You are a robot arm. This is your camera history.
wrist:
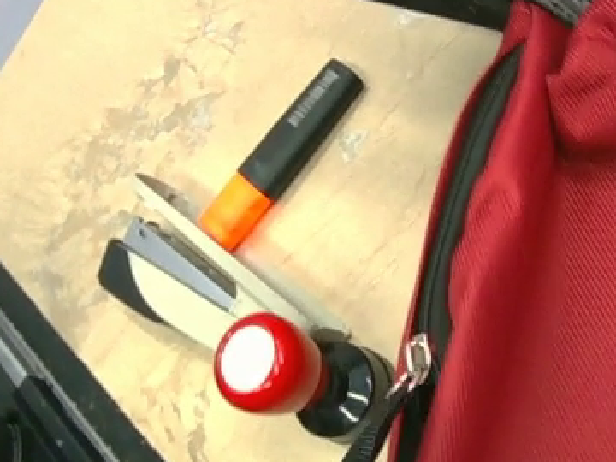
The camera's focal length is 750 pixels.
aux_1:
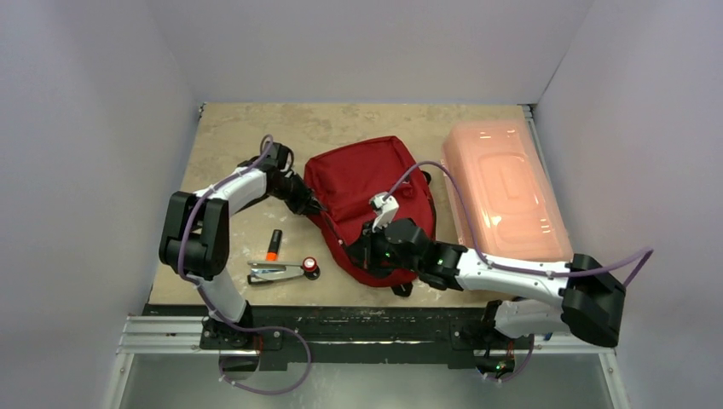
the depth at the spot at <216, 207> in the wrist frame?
0.378 m or so.
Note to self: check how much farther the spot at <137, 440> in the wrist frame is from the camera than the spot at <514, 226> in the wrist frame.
The spot at <137, 440> in the wrist frame is 0.190 m farther back.
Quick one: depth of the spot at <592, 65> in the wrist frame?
Roughly 0.198 m.
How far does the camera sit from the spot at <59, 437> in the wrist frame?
The depth is 0.406 m.
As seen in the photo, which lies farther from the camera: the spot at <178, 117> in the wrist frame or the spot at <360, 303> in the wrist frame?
Probably the spot at <178, 117> in the wrist frame.
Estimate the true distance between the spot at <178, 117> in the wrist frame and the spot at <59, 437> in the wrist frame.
I get 0.193 m.
